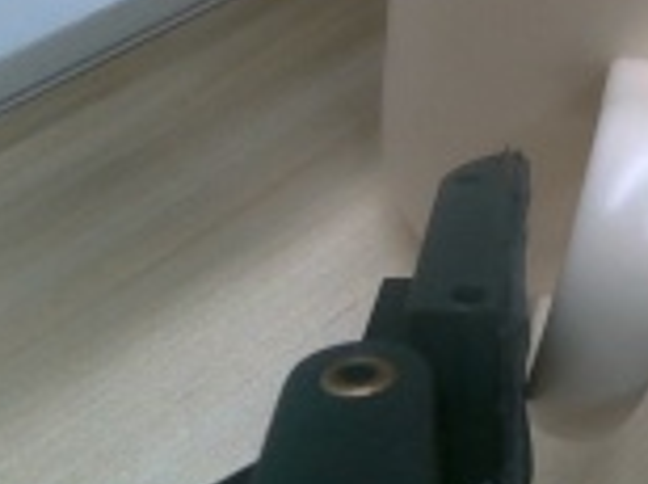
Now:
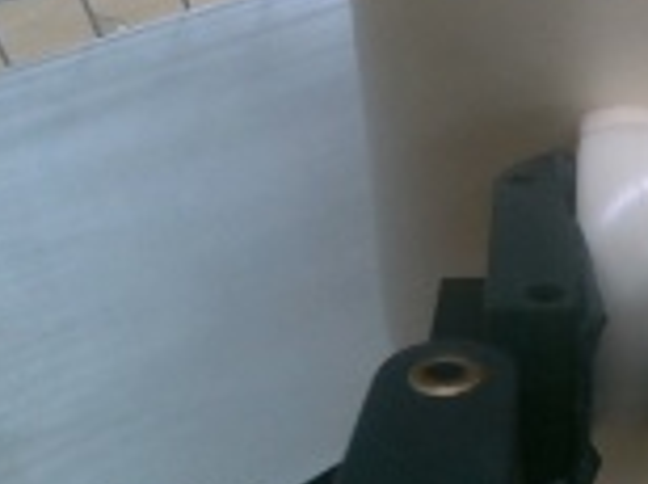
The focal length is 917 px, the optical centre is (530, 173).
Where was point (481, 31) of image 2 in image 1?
moved
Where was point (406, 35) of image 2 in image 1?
moved
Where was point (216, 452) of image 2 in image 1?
out of view
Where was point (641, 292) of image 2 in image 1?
moved
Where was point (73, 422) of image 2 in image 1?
out of view
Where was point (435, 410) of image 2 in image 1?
on the gripper
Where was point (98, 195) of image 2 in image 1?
out of view
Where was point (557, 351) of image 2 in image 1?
on the gripper
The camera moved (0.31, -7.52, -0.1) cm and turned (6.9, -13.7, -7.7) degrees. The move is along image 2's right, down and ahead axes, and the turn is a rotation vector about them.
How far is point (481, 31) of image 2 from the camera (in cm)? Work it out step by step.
In image 1: it moved, so can't triangulate
Depth by eye ≈ 10.2 cm
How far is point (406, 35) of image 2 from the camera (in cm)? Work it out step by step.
In image 1: it moved, so can't triangulate
Depth by eye ≈ 11.3 cm
